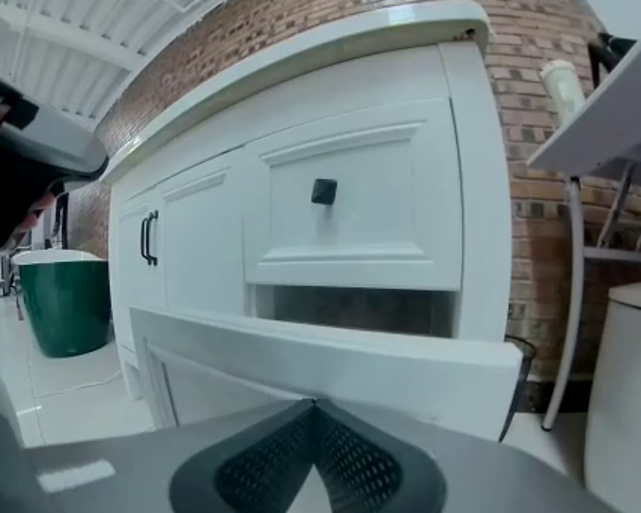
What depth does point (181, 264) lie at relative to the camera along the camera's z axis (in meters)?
0.409

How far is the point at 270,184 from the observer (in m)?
0.317

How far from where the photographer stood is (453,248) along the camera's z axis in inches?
8.43

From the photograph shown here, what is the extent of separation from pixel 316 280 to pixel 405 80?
0.274 metres

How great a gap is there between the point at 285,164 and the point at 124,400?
3.151 feet

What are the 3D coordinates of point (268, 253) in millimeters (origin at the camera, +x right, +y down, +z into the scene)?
(-73, -5, 315)

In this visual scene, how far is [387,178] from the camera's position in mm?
249

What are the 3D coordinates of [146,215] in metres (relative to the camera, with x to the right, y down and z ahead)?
(-0.424, -0.110, 0.481)

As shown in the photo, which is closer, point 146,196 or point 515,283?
point 146,196

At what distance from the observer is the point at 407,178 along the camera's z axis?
240mm

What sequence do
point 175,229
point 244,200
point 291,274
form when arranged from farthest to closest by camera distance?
1. point 175,229
2. point 244,200
3. point 291,274

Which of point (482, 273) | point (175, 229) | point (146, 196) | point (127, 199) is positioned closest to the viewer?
point (482, 273)

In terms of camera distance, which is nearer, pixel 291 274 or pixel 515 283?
pixel 291 274

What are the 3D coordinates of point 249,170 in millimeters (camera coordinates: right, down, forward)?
(-108, -133, 335)

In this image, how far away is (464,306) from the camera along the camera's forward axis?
0.675 ft

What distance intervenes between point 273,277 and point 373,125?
9.16 inches

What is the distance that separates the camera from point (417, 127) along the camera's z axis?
0.234 metres

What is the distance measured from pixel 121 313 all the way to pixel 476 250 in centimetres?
88.1

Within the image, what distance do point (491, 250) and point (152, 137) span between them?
650 millimetres

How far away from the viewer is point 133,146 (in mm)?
458

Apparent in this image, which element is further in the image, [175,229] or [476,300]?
[175,229]

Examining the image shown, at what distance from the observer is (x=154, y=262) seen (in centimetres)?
45.1

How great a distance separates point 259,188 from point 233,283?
0.151 m
